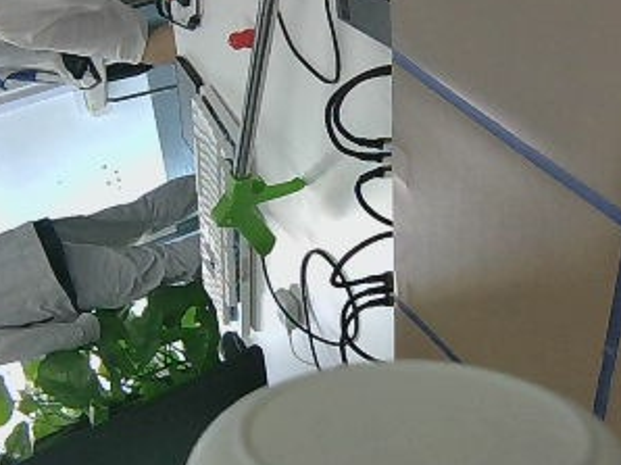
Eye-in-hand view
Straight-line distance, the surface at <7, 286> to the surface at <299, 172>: 1.131 metres.
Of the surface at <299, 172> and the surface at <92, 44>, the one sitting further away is the surface at <92, 44>.
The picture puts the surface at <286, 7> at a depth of 0.998 metres.
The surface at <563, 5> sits 0.512 metres from the camera.
